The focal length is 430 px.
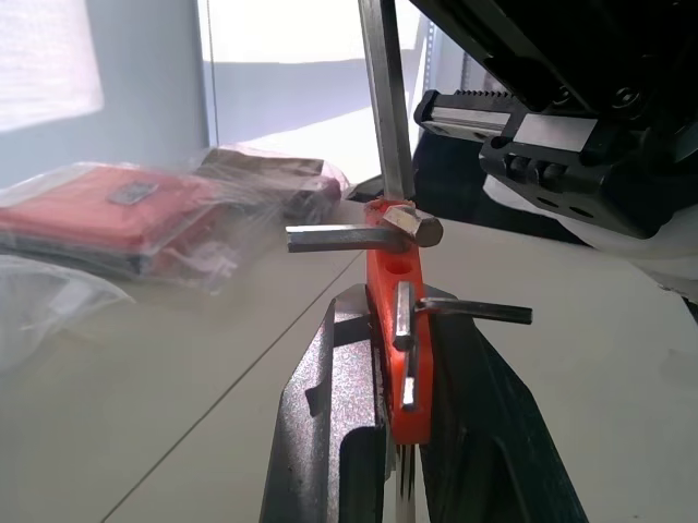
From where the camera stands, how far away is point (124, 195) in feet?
1.650

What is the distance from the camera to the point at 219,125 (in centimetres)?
104.7

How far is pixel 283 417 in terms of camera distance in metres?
0.064

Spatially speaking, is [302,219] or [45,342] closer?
[45,342]

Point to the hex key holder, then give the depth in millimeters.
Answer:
(423,376), 68 millimeters

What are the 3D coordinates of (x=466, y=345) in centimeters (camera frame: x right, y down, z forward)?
(1.9, 1.3, 7.0)

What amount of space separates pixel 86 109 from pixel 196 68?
0.295 m

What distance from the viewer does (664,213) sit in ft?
0.329

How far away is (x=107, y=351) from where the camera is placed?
36.0 centimetres

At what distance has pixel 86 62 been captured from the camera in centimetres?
73.1

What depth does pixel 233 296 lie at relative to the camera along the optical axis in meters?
0.445

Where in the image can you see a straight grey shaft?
[387, 109]

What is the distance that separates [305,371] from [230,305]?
1.235 ft

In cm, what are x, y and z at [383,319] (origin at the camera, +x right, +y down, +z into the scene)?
(0.6, 0.9, 7.6)

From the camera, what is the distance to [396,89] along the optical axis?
0.299 ft

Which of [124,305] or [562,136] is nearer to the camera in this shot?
[562,136]

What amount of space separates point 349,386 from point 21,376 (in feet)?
1.210

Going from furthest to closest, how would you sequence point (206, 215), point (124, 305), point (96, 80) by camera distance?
point (96, 80) > point (206, 215) > point (124, 305)

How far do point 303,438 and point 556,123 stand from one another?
0.086m
